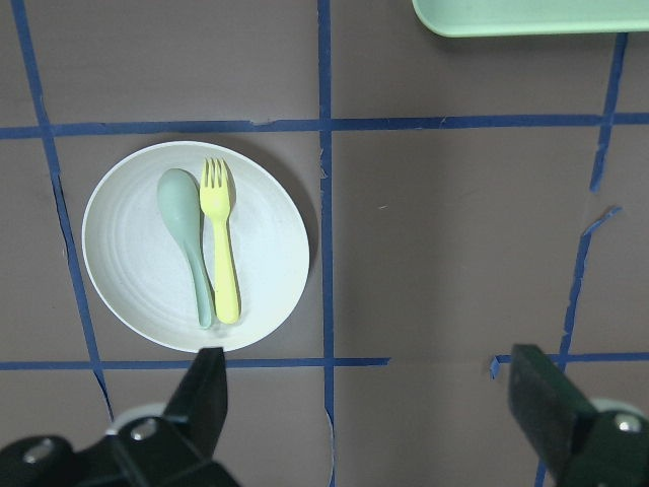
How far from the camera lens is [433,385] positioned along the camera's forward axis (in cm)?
49.1

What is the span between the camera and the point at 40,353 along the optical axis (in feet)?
1.57

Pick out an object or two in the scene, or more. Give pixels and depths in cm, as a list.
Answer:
- plate [133, 253]: 43.3 cm
- fork [221, 253]: 42.7 cm

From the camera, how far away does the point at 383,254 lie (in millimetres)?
440

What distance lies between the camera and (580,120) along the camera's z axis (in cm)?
39.8

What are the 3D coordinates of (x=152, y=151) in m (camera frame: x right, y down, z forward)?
(-0.148, -0.074, 0.389)

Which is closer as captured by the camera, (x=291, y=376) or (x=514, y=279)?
(x=514, y=279)

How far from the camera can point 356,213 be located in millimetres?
427

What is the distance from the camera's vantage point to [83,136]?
1.324 ft

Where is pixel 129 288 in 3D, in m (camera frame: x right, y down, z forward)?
(-0.188, 0.043, 0.438)

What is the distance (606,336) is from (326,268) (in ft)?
0.95

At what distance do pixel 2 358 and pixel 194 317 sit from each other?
0.21 metres

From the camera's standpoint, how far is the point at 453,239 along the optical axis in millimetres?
435

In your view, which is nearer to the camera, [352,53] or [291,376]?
[352,53]

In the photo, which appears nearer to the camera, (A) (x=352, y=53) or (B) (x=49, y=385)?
(A) (x=352, y=53)

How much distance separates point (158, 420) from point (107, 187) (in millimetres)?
340

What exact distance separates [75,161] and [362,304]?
288mm

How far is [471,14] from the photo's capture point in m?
0.37
